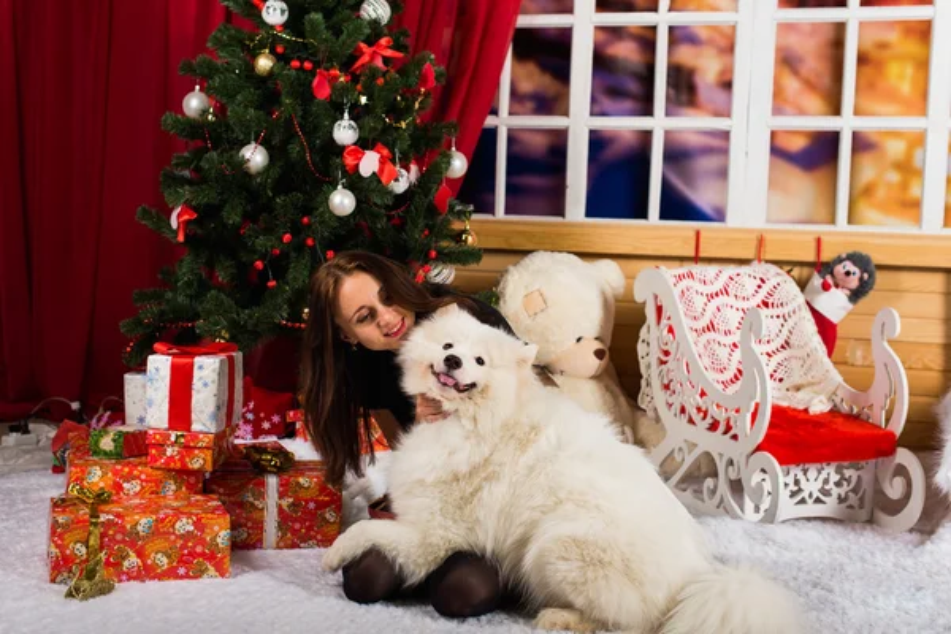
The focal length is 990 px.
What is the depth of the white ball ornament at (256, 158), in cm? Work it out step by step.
Edges: (247, 144), (262, 171)
Real size ~ 7.8 cm
Apparent size = sqrt((262 - 247)**2 + (171 - 144)**2) = 31 px
Distance from the camera = focal length * real size / apparent size = 990 * 7.8 / 31 = 249.1 cm
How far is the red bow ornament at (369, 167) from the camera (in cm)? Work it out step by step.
Edges: (342, 153), (397, 172)
Real size ~ 14.8 cm
Apparent size = sqrt((397 - 342)**2 + (172 - 153)**2) = 58 px
Distance from the camera = focal length * real size / apparent size = 990 * 14.8 / 58 = 252.6 cm
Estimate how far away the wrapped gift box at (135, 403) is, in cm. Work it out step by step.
Edges: (134, 371), (134, 427)
Real size ~ 13.2 cm
Apparent size = 427 - 371 = 56 px
Distance from the camera = focal length * real size / apparent size = 990 * 13.2 / 56 = 233.4 cm
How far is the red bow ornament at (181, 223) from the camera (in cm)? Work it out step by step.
Edges: (192, 208), (176, 241)
Real size ~ 9.5 cm
Apparent size = sqrt((192 - 176)**2 + (241 - 208)**2) = 37 px
Distance from the camera = focal length * real size / apparent size = 990 * 9.5 / 37 = 254.2 cm
